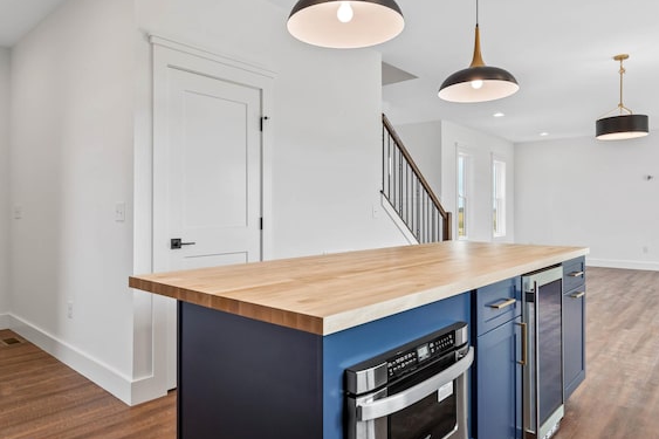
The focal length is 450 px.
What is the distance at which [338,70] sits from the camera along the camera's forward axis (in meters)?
3.98

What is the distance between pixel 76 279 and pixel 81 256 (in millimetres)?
189

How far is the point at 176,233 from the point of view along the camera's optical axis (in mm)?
2786

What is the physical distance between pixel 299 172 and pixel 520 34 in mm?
2277

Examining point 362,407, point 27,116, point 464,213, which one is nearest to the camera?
point 362,407

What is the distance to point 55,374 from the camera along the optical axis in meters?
3.07

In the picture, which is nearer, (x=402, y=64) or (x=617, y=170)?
(x=402, y=64)

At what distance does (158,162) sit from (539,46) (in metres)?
3.54

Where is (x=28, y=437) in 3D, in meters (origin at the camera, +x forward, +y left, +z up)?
(2.23, 1.49, -1.08)

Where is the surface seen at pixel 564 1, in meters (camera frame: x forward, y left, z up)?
(3.30, -1.72, 1.59)

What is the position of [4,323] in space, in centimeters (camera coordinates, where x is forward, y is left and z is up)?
(423, 306, -98)

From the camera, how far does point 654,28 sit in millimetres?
3743

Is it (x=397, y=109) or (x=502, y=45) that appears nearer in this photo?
(x=502, y=45)

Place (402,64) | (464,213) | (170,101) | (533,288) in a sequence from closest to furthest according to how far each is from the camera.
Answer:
(533,288) < (170,101) < (402,64) < (464,213)

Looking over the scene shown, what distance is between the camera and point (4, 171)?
423 centimetres

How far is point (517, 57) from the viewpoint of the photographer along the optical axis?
4472mm

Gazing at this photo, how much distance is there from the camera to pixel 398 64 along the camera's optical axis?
4752 mm

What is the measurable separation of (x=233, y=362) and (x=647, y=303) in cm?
596

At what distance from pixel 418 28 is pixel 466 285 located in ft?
9.74

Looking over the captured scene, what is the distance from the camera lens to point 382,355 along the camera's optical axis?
4.00 ft

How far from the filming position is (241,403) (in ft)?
4.24

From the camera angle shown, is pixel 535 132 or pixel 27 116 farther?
pixel 535 132

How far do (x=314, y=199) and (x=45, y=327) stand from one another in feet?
7.82
